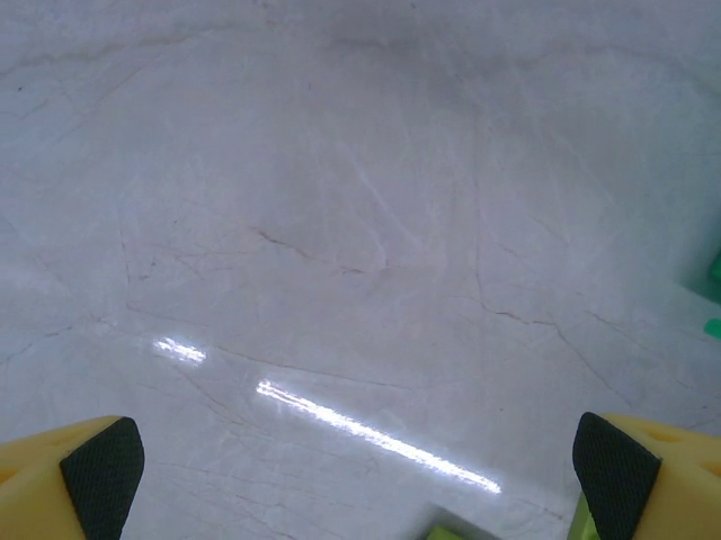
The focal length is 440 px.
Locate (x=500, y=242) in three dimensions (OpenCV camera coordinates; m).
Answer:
(0.063, -0.013, 0.191)

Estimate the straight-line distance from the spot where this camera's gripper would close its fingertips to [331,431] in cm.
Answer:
11.8

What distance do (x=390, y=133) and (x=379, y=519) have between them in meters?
0.181

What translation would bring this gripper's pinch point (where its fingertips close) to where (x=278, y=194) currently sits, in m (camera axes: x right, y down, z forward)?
(-0.031, -0.067, 0.088)

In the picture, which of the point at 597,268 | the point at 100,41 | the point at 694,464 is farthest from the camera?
the point at 597,268

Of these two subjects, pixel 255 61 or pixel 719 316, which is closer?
pixel 255 61

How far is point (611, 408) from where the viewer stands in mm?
211

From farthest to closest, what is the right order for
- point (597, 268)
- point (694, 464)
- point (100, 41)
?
point (597, 268)
point (100, 41)
point (694, 464)

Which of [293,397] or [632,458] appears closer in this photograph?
[632,458]

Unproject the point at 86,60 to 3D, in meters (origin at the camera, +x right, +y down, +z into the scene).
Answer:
(-0.101, -0.080, 0.165)

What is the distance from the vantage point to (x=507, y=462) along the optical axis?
0.699ft

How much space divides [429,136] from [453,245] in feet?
0.153

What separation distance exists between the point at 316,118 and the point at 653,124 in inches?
5.60

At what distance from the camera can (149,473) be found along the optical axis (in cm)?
20.1

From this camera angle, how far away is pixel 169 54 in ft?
0.548

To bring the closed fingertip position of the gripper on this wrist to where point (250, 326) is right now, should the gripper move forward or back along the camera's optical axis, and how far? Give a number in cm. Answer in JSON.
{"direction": "forward", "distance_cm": 9.8}

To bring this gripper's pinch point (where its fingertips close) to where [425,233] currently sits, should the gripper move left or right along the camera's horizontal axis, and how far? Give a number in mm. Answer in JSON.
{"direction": "right", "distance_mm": 29}

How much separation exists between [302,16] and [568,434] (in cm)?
22.0

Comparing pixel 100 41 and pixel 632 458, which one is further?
pixel 100 41

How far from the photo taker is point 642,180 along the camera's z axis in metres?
0.189

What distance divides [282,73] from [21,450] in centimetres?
14.8

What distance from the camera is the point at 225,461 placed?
7.98 inches

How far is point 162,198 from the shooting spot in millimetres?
178

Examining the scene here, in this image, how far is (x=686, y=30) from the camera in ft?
0.584

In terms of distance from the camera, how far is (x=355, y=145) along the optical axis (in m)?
0.179

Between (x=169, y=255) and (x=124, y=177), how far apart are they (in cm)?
3.5

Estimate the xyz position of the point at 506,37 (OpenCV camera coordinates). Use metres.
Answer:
(0.060, -0.093, 0.174)
